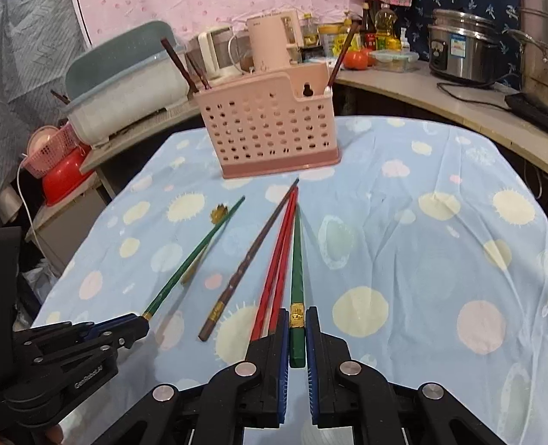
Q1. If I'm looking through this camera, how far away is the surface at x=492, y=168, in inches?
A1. About 11.2in from the camera.

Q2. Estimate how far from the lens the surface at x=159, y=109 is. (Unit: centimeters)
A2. The camera is 70.2cm from the surface at x=159, y=109.

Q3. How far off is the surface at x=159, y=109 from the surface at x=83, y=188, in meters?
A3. roughly 0.334m

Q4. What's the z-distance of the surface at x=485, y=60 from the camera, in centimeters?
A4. I'd say 51.4cm.

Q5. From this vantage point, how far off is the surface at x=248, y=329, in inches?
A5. The depth is 8.3in.

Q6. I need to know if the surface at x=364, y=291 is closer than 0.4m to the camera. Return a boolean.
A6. True

